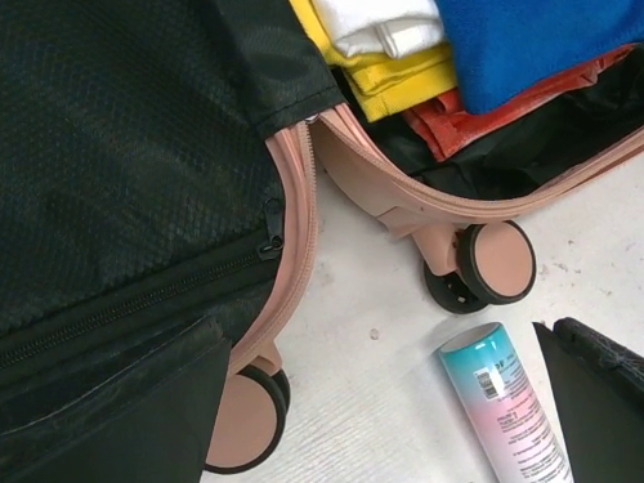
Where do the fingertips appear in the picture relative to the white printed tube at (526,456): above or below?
Above
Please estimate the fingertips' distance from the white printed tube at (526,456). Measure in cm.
22.3 centimeters
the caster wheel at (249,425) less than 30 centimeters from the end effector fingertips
Yes
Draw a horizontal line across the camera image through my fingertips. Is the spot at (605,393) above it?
No
